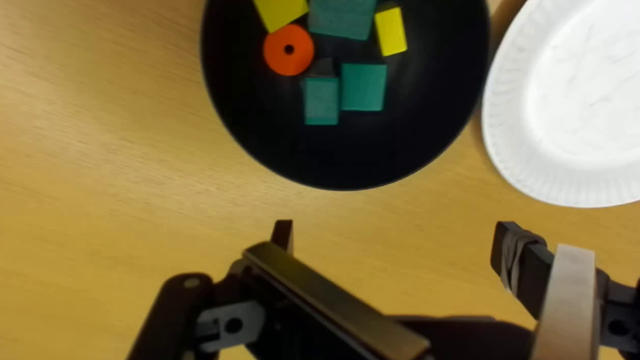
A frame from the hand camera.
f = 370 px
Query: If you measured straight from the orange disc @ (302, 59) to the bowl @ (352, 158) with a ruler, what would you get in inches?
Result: 3.3
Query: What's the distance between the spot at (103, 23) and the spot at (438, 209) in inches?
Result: 12.5
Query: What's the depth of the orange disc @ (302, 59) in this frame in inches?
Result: 10.6
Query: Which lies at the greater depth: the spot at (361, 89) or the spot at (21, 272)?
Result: spot at (21, 272)
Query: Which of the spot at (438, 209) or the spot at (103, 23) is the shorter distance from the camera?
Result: spot at (103, 23)
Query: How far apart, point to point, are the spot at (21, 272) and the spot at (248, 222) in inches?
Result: 10.5
